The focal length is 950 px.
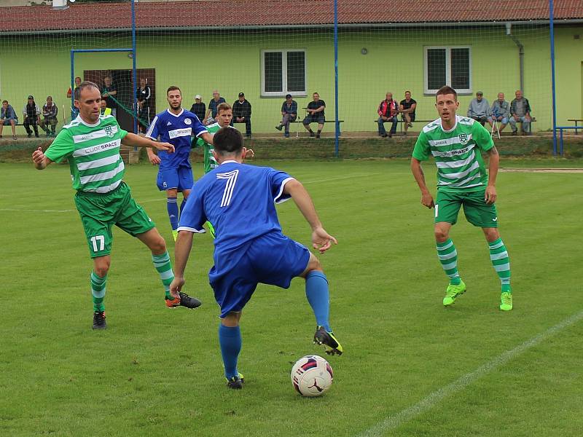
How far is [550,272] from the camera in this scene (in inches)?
423

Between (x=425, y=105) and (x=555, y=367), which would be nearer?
(x=555, y=367)

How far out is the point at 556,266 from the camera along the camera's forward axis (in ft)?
36.4

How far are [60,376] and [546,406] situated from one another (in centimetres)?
341

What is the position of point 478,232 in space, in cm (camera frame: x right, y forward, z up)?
(275, 1405, -21)

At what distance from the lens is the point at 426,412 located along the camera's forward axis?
5891 millimetres

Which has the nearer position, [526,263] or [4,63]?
[526,263]

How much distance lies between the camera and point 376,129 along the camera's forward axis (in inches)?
1319

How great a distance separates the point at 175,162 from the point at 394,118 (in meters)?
18.2

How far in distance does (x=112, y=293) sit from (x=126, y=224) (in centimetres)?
159

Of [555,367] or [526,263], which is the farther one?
[526,263]

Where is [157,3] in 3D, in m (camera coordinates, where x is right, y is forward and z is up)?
(-5.23, 37.34, 8.42)

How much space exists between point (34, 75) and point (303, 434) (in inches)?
1292

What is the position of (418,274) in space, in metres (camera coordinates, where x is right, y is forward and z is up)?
(1.44, 10.80, -0.64)

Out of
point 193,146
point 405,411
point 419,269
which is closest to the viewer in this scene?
point 405,411

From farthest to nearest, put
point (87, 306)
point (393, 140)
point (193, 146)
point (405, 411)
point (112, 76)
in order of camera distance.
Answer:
point (112, 76)
point (393, 140)
point (193, 146)
point (87, 306)
point (405, 411)

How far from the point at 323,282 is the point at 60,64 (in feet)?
105

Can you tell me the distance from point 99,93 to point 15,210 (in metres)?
10.1

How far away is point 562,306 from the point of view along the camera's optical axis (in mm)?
8891

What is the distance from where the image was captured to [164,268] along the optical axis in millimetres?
8930

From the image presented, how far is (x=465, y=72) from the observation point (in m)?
34.1

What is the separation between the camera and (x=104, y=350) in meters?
7.66

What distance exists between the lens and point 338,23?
33.9 meters
